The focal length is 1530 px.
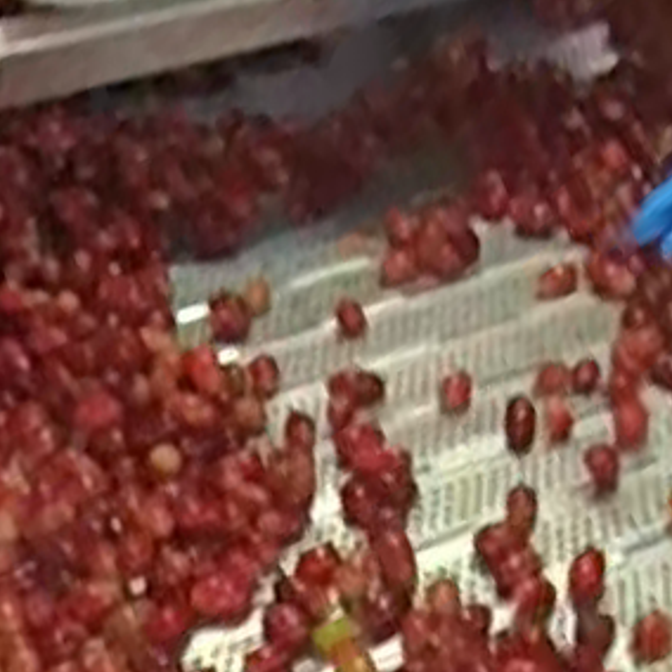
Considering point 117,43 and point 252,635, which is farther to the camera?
point 117,43

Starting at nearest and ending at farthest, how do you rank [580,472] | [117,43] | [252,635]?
1. [252,635]
2. [580,472]
3. [117,43]

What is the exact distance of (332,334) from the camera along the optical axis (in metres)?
0.916

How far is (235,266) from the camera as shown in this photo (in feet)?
3.206

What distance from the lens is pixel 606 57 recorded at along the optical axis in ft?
3.829

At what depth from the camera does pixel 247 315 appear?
0.940 metres

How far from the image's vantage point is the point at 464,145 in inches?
40.27

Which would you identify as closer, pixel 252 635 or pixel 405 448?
pixel 252 635

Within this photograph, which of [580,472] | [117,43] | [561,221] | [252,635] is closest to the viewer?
[252,635]

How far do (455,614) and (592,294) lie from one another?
275 mm

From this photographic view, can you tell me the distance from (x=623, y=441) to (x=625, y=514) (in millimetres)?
52

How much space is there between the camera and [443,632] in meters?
0.727

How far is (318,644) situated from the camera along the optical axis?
730 millimetres

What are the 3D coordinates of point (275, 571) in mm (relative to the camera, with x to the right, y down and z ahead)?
(-30, 118, 764)

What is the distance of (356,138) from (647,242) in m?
0.232

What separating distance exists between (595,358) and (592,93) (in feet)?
0.807

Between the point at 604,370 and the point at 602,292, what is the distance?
0.267 ft

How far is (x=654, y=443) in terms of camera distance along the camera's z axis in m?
0.821

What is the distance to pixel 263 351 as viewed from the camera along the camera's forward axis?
0.911m

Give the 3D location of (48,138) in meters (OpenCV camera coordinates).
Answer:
(-0.198, -0.137, 1.066)

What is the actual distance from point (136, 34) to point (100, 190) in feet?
0.474

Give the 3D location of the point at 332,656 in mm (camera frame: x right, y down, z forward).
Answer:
(-2, 153, 727)
